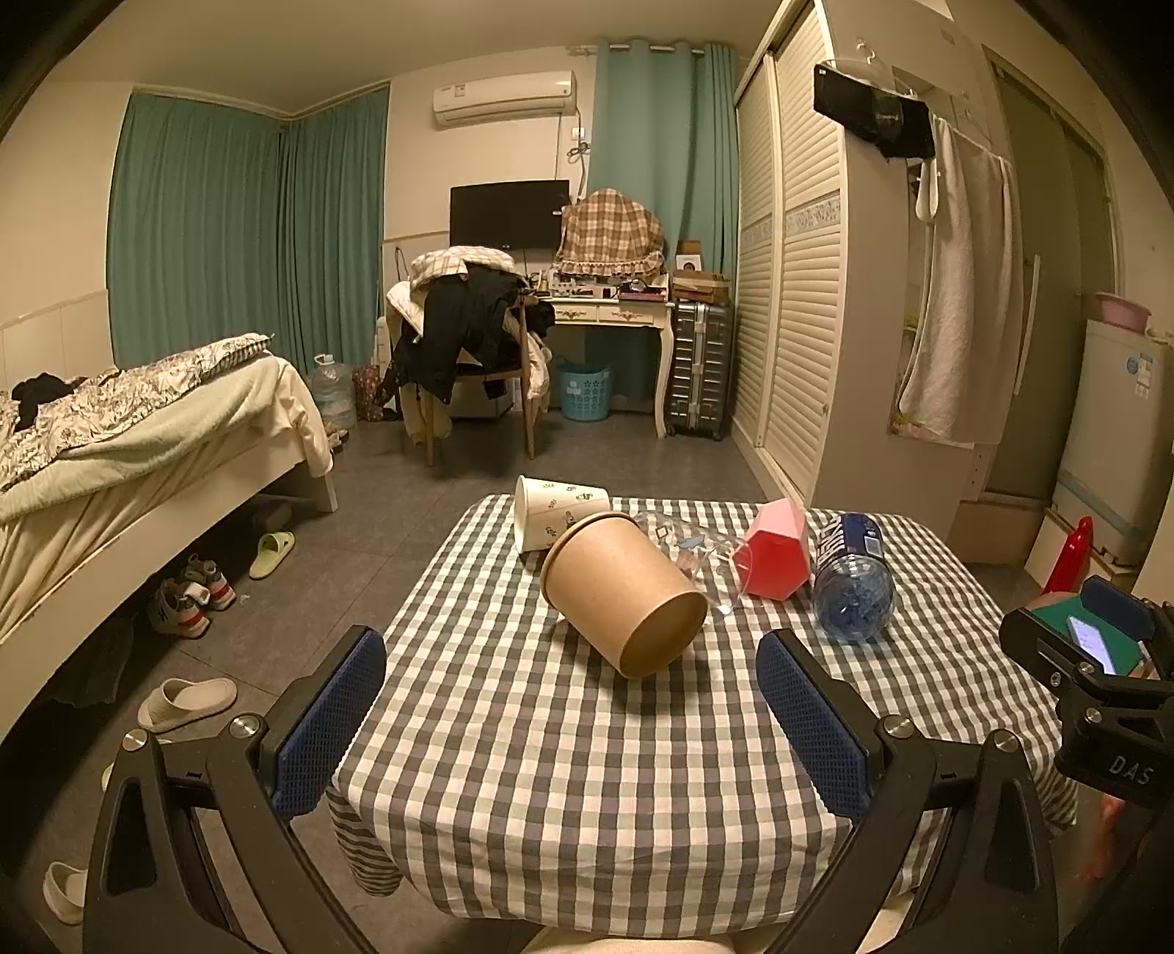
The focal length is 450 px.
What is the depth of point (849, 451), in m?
1.123
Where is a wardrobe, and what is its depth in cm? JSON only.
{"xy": [806, 292], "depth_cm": 136.1}
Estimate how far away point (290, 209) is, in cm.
243.5
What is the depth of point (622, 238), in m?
2.197
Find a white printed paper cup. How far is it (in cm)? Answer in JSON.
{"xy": [555, 507], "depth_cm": 40.3}
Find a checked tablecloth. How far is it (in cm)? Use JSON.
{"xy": [588, 770], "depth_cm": 22.3}
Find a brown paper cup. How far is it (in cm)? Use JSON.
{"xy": [624, 596], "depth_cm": 26.7}
